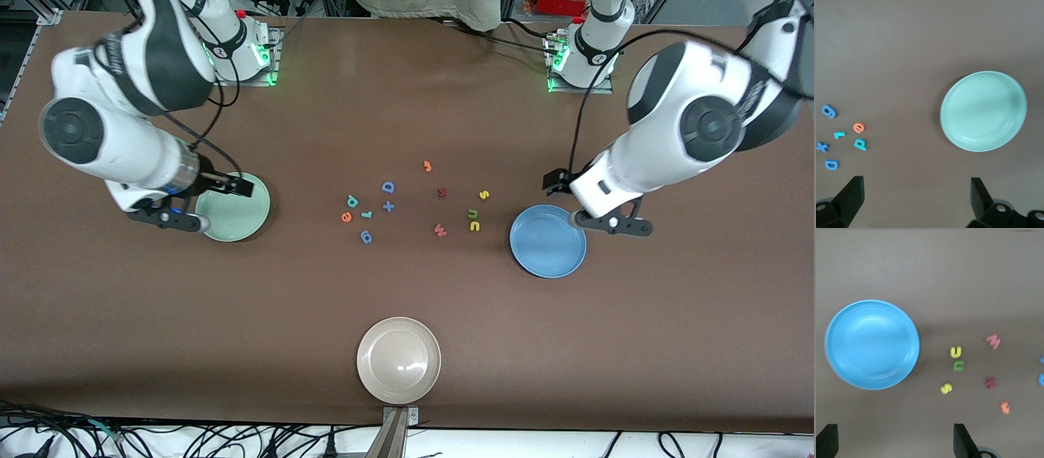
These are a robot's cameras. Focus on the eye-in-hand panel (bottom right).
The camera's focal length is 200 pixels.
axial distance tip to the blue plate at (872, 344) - 11 inches
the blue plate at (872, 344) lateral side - Left
